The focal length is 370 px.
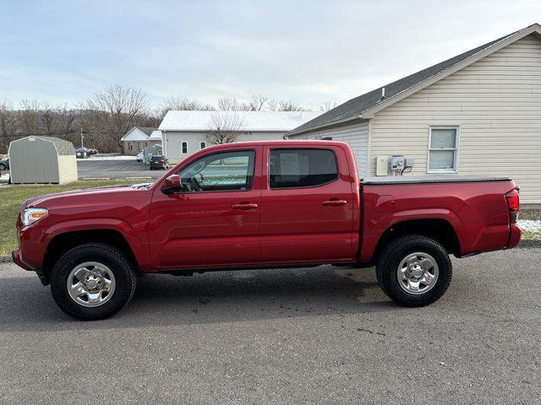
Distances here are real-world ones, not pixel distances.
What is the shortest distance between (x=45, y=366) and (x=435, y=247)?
4.01 m

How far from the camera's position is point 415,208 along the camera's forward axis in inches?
163

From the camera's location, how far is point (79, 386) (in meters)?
2.86

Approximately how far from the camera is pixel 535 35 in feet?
33.9

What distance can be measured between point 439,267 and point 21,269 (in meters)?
6.08

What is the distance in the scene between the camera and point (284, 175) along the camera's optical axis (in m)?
4.14

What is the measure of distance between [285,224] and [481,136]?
371 inches

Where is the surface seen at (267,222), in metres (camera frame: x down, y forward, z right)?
(0.22, 4.04, -0.03)

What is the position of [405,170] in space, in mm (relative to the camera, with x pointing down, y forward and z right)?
(-936, 10898, 3980)

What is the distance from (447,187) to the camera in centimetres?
418

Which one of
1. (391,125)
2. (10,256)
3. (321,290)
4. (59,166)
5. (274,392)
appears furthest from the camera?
(59,166)

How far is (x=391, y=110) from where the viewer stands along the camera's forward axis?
1077cm

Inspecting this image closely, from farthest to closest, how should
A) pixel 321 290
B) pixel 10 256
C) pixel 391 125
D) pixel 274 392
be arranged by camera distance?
pixel 391 125 → pixel 10 256 → pixel 321 290 → pixel 274 392

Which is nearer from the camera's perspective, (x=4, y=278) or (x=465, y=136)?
(x=4, y=278)

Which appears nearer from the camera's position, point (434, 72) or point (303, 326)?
point (303, 326)

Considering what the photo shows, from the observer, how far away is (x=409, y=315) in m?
4.03

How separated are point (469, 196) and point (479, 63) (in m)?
8.45

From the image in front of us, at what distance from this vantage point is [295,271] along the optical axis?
5.73 meters

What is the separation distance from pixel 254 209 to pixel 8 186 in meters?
20.9

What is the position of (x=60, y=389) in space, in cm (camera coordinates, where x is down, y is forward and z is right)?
(143, 282, -160)

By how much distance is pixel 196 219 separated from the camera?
3.97 meters

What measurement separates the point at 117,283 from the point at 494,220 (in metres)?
4.29

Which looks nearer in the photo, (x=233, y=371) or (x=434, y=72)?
(x=233, y=371)
